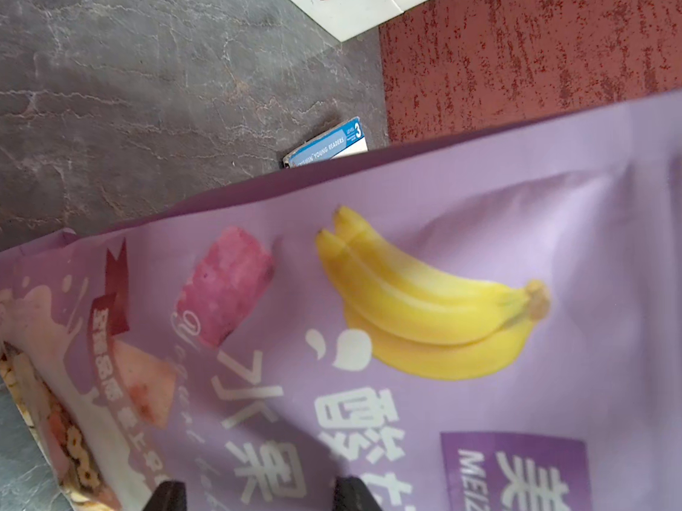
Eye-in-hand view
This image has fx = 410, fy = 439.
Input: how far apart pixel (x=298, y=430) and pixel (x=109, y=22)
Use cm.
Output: 24.1
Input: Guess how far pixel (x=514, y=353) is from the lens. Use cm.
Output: 8.0
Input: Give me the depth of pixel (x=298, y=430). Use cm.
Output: 9.2
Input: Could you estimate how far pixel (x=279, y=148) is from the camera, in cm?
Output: 36.9
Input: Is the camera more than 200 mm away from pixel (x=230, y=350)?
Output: nope
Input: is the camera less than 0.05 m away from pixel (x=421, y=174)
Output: nope
